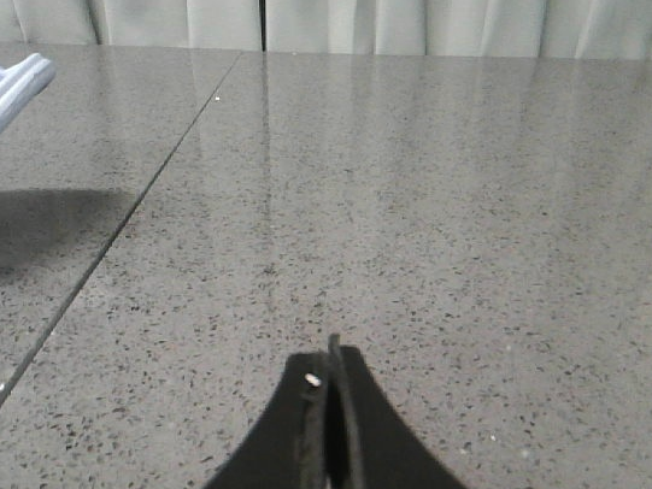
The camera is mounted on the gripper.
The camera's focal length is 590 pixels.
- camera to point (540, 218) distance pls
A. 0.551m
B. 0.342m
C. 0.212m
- B.
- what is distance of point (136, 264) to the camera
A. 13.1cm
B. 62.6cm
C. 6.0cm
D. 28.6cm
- D.
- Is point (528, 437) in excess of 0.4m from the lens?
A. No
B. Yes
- A.
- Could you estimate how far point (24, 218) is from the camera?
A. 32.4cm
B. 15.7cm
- A.
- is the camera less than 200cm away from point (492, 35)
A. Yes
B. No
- A.
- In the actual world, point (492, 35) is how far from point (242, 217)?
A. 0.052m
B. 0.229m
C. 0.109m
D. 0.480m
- D.
